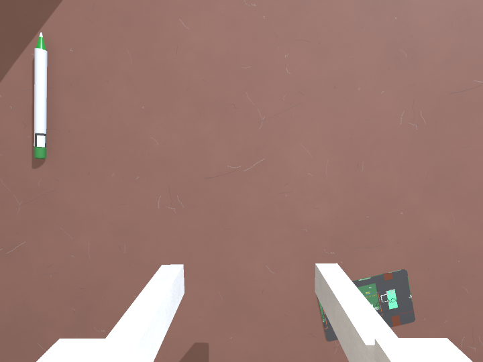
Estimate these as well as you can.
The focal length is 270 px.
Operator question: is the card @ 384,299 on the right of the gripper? yes
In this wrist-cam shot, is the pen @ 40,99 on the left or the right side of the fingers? left
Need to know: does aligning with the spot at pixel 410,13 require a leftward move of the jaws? no
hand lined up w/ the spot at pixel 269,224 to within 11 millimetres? no
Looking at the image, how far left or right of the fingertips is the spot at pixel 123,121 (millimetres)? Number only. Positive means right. -107
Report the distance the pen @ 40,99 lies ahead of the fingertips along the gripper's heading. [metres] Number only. 0.067
